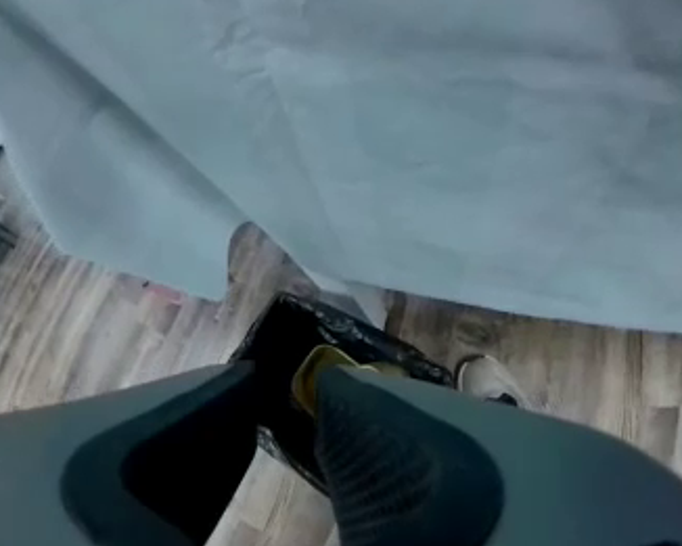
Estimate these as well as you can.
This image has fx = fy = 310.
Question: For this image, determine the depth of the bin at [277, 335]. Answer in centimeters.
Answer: 48.4 cm

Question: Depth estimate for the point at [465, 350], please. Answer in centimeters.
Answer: 65.8 cm

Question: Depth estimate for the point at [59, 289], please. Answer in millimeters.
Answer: 1069 mm

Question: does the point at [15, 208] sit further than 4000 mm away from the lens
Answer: No

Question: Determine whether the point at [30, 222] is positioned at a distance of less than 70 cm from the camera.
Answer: No

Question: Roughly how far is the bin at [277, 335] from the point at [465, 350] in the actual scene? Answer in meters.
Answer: 0.398 m

